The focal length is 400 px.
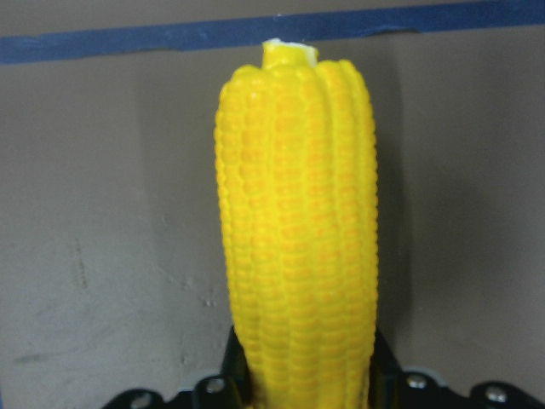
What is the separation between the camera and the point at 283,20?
0.146m

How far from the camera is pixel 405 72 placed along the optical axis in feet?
0.491

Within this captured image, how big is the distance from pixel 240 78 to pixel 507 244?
0.125 m

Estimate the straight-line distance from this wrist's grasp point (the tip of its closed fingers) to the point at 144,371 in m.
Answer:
0.066

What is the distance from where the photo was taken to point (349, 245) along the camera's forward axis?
0.115 m

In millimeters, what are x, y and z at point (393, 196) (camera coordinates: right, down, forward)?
(47, -4, 155)

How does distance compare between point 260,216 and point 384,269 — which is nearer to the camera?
point 260,216

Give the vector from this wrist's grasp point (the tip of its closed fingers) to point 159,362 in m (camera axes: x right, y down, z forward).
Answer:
(-0.059, 0.006, 0.001)

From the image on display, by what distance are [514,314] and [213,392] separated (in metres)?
0.129

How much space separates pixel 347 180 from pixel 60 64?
0.375 feet

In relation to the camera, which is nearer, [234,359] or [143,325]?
[234,359]

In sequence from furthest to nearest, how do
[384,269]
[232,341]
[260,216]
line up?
[384,269], [232,341], [260,216]

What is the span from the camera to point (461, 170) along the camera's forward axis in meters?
0.155

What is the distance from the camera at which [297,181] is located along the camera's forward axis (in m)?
0.110

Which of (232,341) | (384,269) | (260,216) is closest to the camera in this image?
(260,216)

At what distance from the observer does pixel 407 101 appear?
0.151 meters

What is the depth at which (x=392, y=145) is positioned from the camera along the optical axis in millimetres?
153

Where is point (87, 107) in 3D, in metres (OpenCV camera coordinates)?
(-0.070, -0.037, 0.148)

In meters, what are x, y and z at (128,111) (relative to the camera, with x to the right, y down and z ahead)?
(-0.055, -0.036, 0.148)

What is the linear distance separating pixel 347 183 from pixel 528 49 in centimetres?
10.0

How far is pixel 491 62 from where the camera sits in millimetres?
150

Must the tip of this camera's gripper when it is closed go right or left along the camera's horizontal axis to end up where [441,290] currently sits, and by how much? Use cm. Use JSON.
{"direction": "right", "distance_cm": 5.6}

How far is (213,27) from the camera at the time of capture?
0.478 ft

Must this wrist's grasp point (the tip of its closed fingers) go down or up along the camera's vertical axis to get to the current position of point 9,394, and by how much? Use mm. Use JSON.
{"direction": "down", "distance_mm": 19}

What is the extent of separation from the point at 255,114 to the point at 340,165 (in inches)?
1.09

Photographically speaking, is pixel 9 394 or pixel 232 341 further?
pixel 9 394

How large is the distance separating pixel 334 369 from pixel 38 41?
0.503 feet
